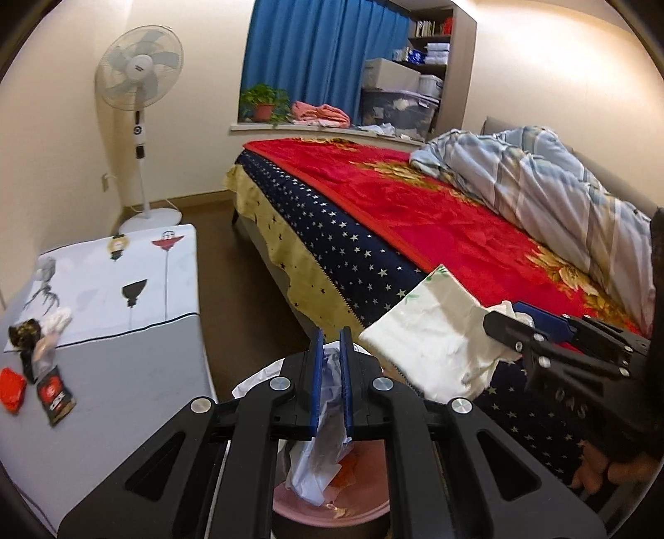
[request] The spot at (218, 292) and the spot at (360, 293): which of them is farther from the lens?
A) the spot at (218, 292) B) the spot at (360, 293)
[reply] A
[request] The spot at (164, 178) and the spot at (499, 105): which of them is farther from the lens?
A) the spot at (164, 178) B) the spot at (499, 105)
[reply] B
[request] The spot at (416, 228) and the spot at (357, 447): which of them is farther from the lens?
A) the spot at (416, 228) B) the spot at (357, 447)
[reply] B
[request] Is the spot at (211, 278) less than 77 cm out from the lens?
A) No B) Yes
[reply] A
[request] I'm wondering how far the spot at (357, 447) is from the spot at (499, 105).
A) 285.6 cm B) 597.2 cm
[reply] A
